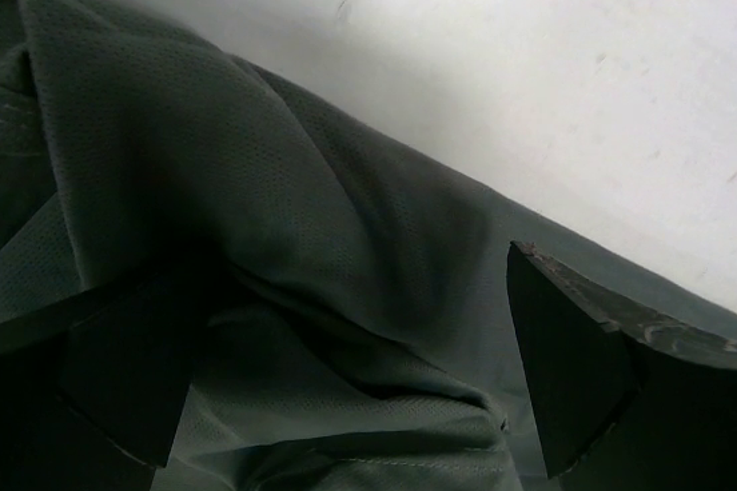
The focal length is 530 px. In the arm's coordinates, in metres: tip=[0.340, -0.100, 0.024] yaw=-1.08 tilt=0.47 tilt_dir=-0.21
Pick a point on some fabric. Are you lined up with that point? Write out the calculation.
Fabric: at (358, 384)
Spot straight below the gripper: (355, 247)
Error right in the image ~ -0.001 m
Error up in the image ~ -0.055 m
Image right, in the arm's axes = (cos(yaw), sin(yaw)) = (cos(-1.08), sin(-1.08)) = (0.471, -0.882)
Image up, in the arm's axes = (-sin(yaw), cos(yaw)) = (0.882, 0.471)
Move = error right * image right + error up * image up = -0.001 * (0.471, -0.882) + (-0.055) * (0.882, 0.471) = (-0.049, -0.025) m
Goal = tip + move = (0.340, -0.100) + (-0.049, -0.025) = (0.291, -0.125) m
Length of the move = sqrt((-0.049)**2 + (-0.025)**2) = 0.055 m
Lined up (within 0.02 m)? 0.055 >= 0.02, so no
